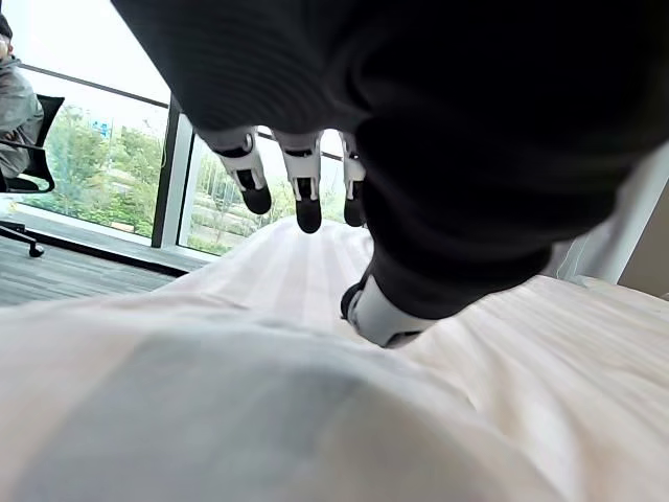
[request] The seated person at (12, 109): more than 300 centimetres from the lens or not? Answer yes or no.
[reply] no
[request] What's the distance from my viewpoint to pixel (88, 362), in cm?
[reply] 12.7
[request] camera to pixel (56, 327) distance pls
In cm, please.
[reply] 13.9
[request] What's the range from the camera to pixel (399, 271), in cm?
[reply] 7.7
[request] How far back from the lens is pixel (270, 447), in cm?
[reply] 11.1
